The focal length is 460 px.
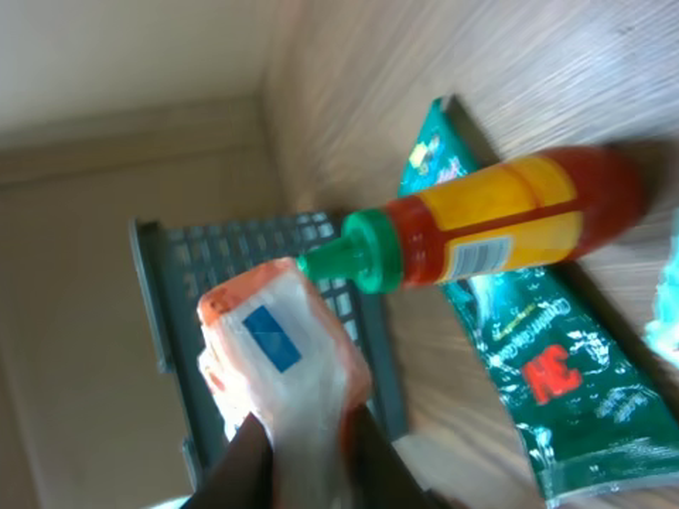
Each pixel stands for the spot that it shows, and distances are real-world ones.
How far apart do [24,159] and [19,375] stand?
0.42 metres

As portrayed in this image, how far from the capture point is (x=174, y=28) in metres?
0.70

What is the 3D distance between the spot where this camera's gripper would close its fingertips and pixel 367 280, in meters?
0.12

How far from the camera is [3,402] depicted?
82.2cm

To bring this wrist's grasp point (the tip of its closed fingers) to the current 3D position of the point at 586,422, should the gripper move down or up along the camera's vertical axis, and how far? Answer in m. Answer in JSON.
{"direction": "down", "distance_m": 0.074}

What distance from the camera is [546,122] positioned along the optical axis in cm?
29.4

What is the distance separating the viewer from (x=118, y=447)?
0.87 meters

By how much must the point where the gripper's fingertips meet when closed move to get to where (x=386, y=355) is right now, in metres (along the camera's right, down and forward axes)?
(0.067, 0.099, 0.514)

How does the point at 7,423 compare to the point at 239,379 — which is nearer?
the point at 239,379

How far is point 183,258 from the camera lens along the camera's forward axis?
507mm

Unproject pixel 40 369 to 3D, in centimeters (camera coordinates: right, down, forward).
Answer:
(-57.4, 22.2, 84.3)

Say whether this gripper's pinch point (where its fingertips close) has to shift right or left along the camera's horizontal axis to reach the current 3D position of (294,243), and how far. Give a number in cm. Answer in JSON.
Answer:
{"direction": "left", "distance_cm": 5.0}

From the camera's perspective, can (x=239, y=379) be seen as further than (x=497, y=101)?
No

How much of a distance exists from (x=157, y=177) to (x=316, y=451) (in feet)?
3.12

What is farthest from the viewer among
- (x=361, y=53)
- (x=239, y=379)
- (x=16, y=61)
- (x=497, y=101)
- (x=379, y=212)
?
(x=16, y=61)

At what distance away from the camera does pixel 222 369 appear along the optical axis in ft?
0.30

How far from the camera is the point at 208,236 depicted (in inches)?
20.72

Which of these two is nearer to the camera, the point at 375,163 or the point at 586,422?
the point at 586,422

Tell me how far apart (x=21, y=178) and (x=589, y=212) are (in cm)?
98.5

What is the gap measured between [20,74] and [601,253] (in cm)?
83.0

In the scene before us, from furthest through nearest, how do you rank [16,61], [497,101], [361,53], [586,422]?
1. [16,61]
2. [361,53]
3. [497,101]
4. [586,422]

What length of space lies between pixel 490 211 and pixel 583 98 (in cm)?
10.9

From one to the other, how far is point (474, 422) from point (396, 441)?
24.7 cm

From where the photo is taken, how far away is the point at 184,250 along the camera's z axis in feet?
1.67

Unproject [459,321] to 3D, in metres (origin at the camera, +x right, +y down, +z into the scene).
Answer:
(0.112, 0.064, 0.441)

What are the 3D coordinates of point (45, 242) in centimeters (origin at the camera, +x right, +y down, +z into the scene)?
(-57.8, -2.3, 86.7)

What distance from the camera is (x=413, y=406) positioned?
58.2 cm
